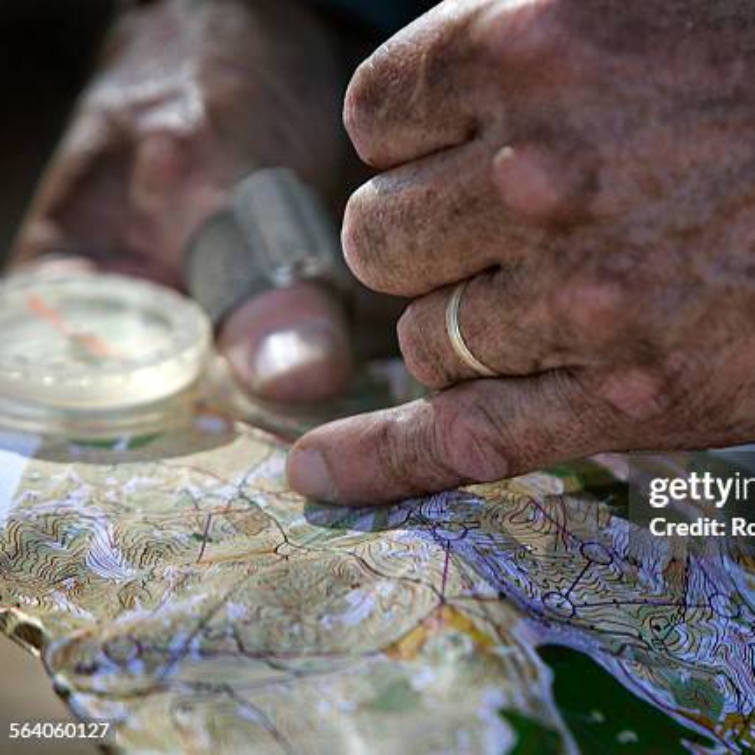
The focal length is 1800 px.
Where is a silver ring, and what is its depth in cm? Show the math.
Pixel: (459, 337)
Edge pixels: (450, 295), (480, 376)
Span in pixels = √((480 − 450)² + (376 − 295)²) = 86 px
True span ≈ 1.8 cm
Depth = focal length × true span ÷ span in pixels = 1800 × 1.8 ÷ 86 = 37.7 cm
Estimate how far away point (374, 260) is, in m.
0.38
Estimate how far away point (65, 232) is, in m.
0.55
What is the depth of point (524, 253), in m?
0.36
